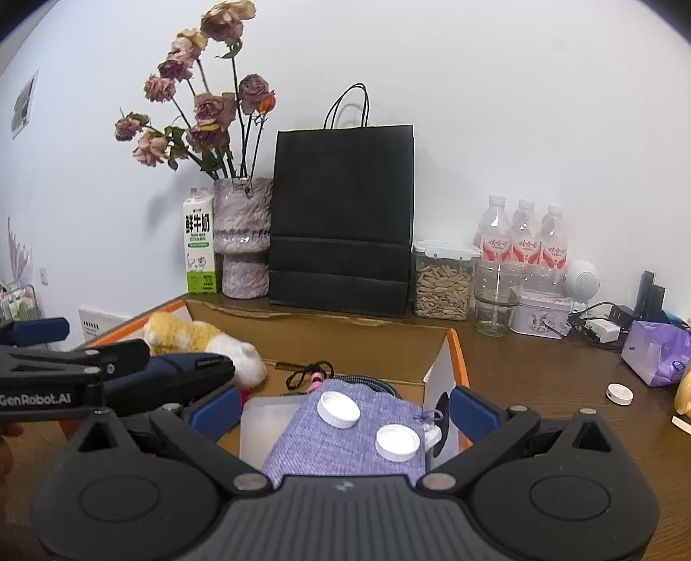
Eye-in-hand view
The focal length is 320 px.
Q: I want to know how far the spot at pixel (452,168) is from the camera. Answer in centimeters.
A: I'd estimate 55.9 centimeters.
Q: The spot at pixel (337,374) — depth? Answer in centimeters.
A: Depth: 35.8 centimeters.
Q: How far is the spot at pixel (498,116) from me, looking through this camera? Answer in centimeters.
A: The spot at pixel (498,116) sits about 49.6 centimeters away.
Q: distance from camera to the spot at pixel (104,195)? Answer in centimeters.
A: 79.5 centimeters from the camera.
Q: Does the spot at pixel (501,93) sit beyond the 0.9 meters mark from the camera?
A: No.
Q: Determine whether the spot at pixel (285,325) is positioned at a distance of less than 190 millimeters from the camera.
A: No.
